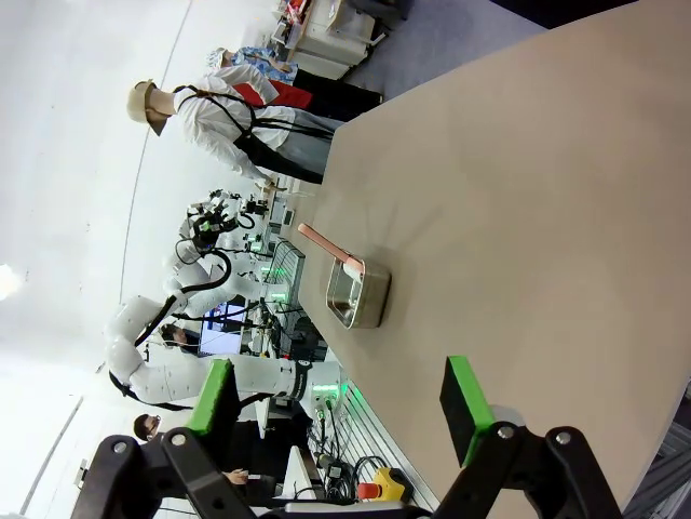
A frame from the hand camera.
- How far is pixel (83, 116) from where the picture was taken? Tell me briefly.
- Relative to the camera, pixel (83, 116) sits at a depth of 371.7 cm.
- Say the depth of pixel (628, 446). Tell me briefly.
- Pixel (628, 446) lies at roughly 22.7 cm from the camera.
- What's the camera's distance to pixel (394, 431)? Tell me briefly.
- Pixel (394, 431) is at a depth of 56.7 cm.
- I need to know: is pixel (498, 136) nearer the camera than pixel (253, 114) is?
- Yep.
